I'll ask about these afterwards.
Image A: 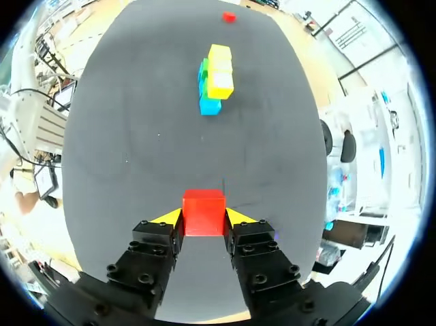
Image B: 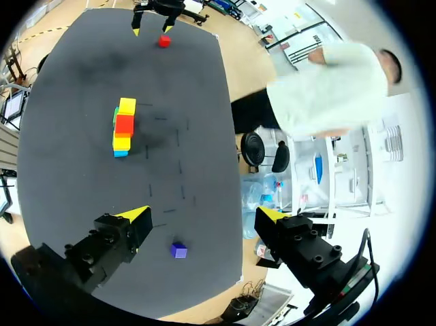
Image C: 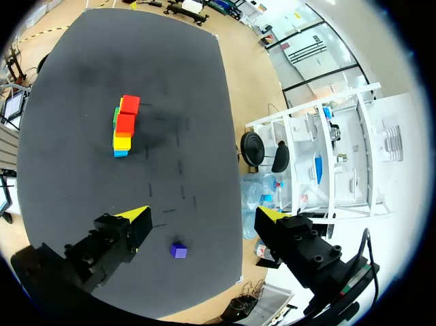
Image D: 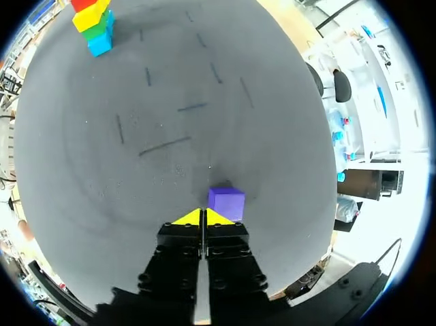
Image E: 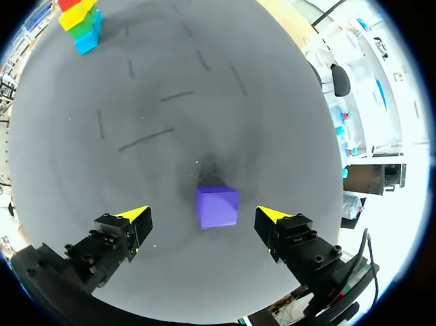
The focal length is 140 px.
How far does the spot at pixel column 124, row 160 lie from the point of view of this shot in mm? 124 mm
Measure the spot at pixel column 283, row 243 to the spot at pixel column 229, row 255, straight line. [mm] 110 mm
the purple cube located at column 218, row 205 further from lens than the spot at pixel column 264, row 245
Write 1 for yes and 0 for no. 0
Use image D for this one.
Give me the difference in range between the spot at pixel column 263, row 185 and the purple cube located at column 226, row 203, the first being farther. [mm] 43 mm
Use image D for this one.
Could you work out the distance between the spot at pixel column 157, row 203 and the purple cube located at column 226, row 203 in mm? 77 mm
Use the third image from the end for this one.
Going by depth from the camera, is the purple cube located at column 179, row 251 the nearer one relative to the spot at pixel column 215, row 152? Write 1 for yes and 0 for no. 1
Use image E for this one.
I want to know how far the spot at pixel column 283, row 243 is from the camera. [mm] 60 mm
